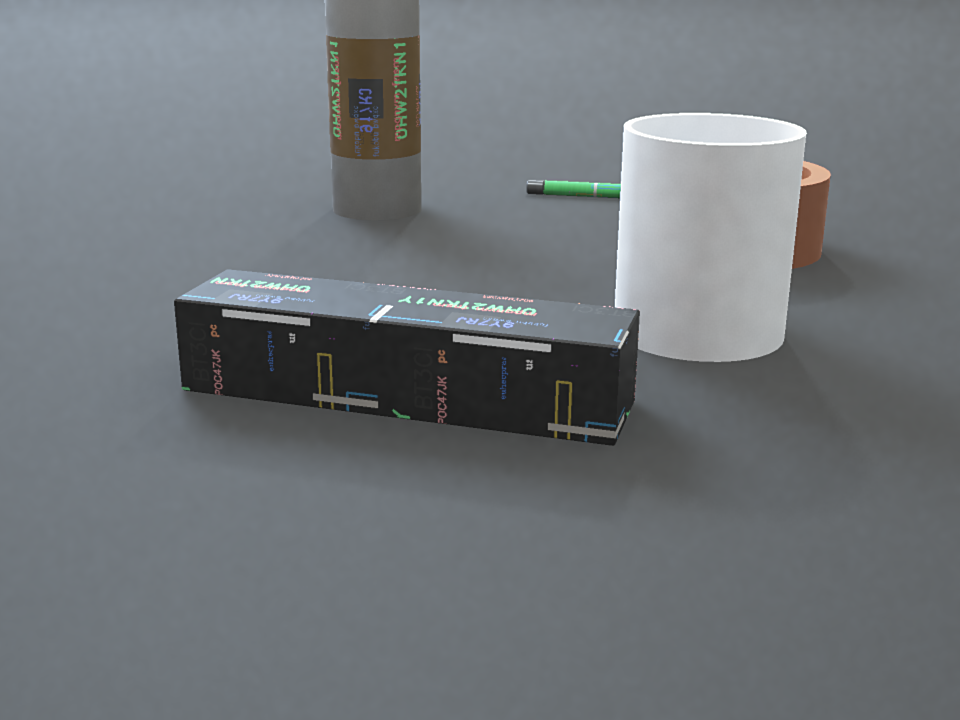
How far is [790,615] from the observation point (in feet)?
1.116

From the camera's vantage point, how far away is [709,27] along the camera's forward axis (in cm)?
203.4

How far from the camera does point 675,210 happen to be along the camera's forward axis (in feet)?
1.677

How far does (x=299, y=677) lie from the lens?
0.311 metres

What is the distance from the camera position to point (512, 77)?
1.416m

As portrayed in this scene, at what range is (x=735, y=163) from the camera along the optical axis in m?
0.498

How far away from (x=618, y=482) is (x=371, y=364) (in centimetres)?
11.1

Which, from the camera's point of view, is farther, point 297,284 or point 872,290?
point 872,290

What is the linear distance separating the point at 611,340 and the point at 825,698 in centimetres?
16.8

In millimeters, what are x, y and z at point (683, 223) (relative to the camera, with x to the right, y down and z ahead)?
(89, -60, 511)

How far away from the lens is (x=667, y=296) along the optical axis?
1.726 ft

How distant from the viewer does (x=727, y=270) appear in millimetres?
515

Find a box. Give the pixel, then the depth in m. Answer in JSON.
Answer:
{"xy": [412, 353], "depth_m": 0.457}

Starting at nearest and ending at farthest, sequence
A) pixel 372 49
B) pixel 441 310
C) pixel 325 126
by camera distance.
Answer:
pixel 441 310, pixel 372 49, pixel 325 126

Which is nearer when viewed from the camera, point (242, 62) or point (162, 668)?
point (162, 668)

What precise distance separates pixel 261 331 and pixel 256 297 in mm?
17

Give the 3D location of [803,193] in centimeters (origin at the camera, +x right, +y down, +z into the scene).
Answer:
(18.1, -9.3, 65.4)

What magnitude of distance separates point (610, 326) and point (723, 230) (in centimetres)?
9.0
